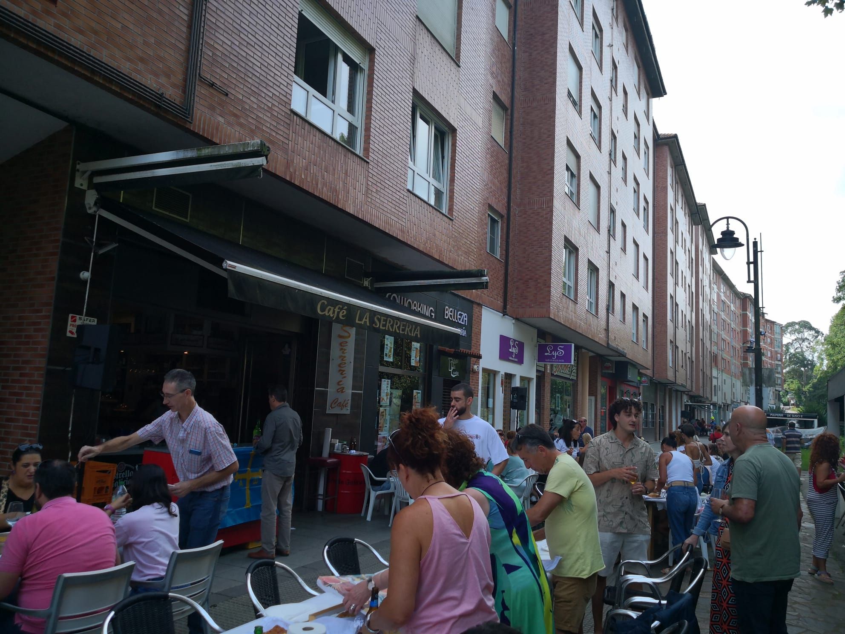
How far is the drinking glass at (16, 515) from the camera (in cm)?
469.9
